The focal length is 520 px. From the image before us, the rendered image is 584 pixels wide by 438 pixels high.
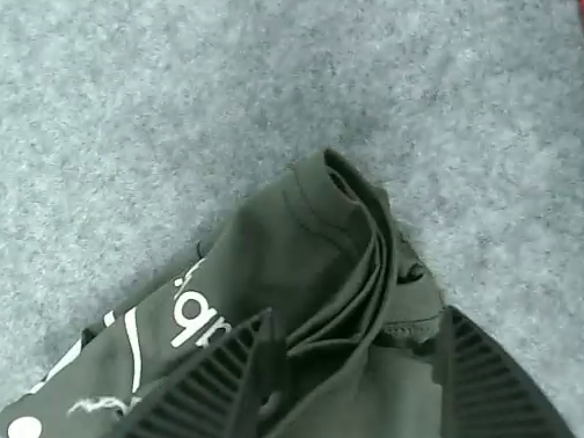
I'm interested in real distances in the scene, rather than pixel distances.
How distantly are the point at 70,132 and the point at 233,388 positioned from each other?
17.6 centimetres

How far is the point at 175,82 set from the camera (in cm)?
23.6

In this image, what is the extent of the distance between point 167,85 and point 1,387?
0.149 meters

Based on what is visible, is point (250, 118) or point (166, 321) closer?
point (166, 321)

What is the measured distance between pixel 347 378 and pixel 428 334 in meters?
0.037

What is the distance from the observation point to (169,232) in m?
0.230

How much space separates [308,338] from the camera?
0.571ft

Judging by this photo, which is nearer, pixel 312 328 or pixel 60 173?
pixel 312 328

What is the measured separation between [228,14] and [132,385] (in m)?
0.160

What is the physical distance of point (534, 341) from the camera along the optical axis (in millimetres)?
212

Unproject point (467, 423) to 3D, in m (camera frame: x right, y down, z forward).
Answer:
(0.029, 0.034, 0.086)

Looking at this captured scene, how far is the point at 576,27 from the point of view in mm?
223

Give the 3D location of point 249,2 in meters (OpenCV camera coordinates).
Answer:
(-0.018, -0.095, 0.236)

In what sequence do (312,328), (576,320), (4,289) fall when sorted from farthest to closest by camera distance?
1. (4,289)
2. (576,320)
3. (312,328)

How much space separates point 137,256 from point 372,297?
0.351 ft

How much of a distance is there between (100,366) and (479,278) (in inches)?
5.96

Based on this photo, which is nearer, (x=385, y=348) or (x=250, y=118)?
(x=385, y=348)

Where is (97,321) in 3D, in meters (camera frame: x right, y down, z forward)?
(-0.084, 0.044, 0.229)

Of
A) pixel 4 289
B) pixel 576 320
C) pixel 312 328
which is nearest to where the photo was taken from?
pixel 312 328

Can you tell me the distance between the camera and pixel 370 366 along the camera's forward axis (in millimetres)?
194

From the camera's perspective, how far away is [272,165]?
0.229m

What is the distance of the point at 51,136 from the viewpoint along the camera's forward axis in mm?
238

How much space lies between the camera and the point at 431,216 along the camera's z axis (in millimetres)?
221
